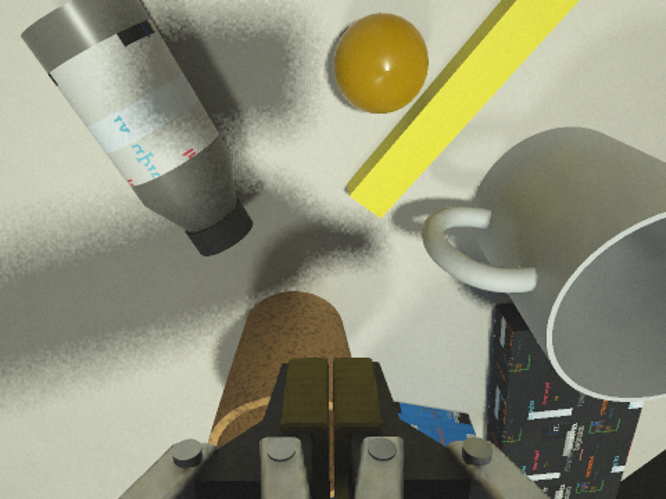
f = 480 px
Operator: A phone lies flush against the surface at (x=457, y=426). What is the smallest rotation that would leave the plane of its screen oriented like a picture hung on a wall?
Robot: ~0 deg
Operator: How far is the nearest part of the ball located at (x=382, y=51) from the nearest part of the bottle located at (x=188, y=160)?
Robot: ~5.6 cm
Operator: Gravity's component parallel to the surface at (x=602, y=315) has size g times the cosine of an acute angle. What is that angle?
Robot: ~1 deg
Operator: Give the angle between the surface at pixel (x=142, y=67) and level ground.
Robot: ~45 deg
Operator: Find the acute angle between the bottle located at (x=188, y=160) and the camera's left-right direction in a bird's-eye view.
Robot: ~65 deg
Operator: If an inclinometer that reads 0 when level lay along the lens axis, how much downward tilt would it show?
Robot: ~61 deg
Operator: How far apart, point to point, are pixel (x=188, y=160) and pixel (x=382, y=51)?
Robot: ~8.8 cm
